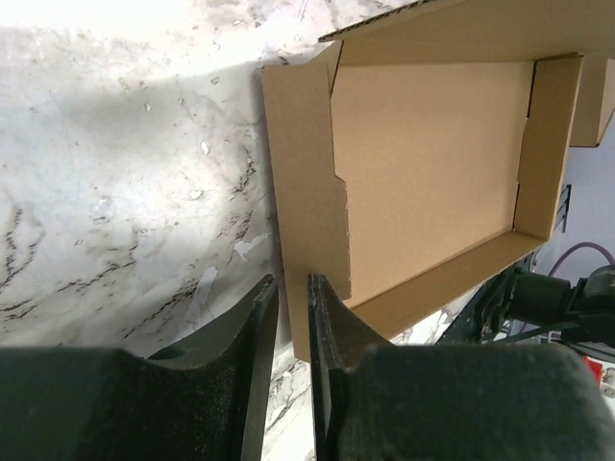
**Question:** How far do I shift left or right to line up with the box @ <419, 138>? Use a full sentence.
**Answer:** The arm's lateral step to align the jaws with the box @ <419, 138> is 0.070 m right.

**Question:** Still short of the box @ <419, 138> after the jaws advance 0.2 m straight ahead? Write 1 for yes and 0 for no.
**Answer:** 0

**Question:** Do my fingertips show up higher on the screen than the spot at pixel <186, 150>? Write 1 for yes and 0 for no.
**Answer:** 0.

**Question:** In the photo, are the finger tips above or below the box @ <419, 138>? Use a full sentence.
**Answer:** In the photo, the finger tips are below the box @ <419, 138>.

